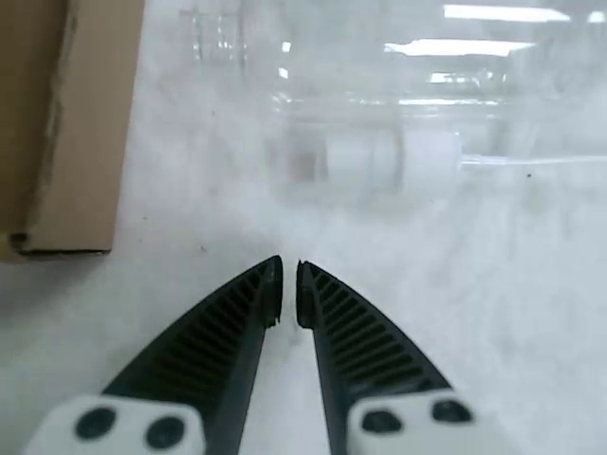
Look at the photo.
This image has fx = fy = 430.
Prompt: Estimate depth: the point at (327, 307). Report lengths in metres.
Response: ~0.111 m

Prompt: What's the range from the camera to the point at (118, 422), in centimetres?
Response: ~7.2 cm

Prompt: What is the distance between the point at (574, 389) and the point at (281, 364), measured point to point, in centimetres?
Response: ~10.2 cm

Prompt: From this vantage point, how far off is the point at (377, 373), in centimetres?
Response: ~8.9 cm

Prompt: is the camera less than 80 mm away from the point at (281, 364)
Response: no

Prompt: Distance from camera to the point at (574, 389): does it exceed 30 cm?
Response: no

